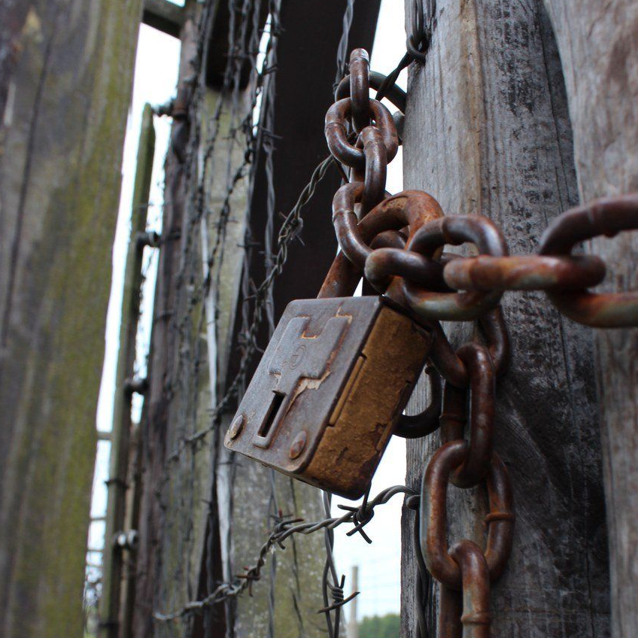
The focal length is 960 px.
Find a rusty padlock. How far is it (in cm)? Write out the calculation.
Position in the image: (332, 389)
Opposite edges: (274, 469), (392, 302)
Size in pixels = sqrt((392 - 274)^2 + (469 - 302)^2) = 204 px
Physical size ≈ 5.5 cm
Distance from the camera = focal length * physical size / size in pixels = 960 * 5.5 / 204 = 25.9 cm
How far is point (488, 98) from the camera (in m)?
0.27
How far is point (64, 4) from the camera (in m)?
0.22
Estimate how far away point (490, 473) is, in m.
0.25
